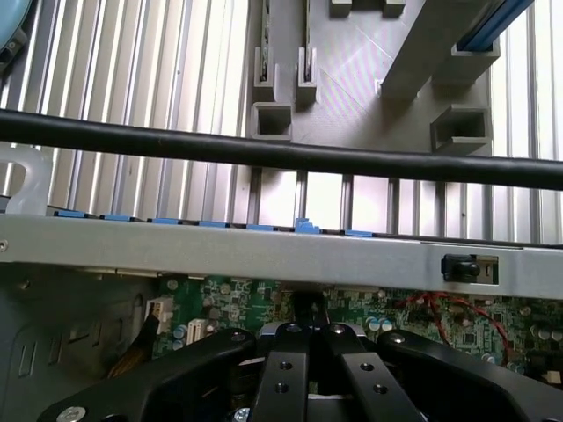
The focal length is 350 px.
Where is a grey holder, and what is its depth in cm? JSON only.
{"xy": [462, 129], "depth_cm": 27.8}
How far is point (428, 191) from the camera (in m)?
0.29
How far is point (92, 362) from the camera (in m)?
0.20
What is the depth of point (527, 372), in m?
0.25
